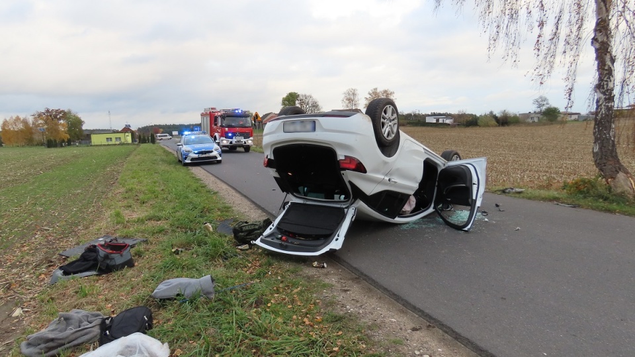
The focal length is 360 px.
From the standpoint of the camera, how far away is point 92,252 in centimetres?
483

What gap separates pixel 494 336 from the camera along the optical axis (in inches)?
118

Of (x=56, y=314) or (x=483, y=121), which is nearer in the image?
(x=56, y=314)

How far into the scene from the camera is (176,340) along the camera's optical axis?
3033 millimetres

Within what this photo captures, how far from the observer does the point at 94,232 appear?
6.33 m

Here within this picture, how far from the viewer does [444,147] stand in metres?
30.5

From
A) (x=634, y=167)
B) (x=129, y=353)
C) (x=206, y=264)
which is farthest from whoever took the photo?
(x=634, y=167)

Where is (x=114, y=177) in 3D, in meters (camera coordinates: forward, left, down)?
(14.22, 7.98, -0.03)

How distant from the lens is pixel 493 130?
2208 inches

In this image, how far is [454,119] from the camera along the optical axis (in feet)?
228

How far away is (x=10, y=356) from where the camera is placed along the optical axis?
3.02 meters

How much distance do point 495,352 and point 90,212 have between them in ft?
27.3

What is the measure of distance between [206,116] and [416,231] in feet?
86.1

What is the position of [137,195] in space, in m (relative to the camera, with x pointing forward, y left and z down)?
(9.46, 4.72, 0.45)

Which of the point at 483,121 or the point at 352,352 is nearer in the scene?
the point at 352,352

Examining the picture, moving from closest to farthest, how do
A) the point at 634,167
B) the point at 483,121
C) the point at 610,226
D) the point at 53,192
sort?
the point at 610,226 < the point at 53,192 < the point at 634,167 < the point at 483,121

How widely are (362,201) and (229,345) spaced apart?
2705 mm

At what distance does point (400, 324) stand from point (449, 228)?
3023 millimetres

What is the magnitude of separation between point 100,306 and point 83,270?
3.87 feet

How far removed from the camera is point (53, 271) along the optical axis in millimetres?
4664

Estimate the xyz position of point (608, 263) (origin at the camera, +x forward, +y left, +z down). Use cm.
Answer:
(438, -352, 103)

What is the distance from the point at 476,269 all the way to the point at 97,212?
7732 mm

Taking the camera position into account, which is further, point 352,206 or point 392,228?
point 392,228
